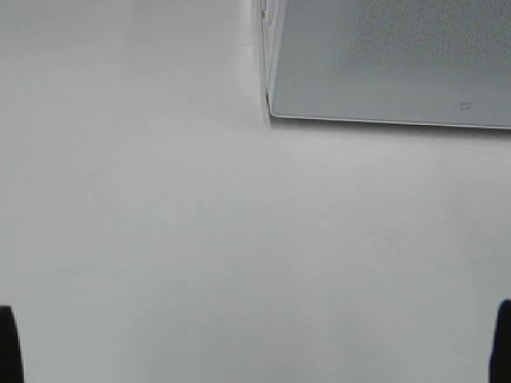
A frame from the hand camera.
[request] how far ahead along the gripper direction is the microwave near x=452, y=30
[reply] 38.7 cm
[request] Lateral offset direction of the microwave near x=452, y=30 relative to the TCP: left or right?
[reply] right
